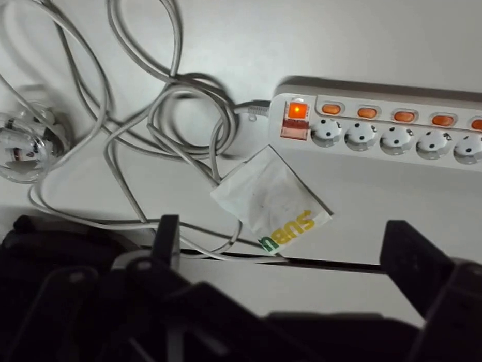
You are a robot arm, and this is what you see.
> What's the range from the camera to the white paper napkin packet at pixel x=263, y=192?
Around 587 mm.
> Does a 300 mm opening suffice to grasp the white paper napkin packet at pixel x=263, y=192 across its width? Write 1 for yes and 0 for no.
1
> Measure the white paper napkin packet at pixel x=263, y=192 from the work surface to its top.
I'd say 21 mm.
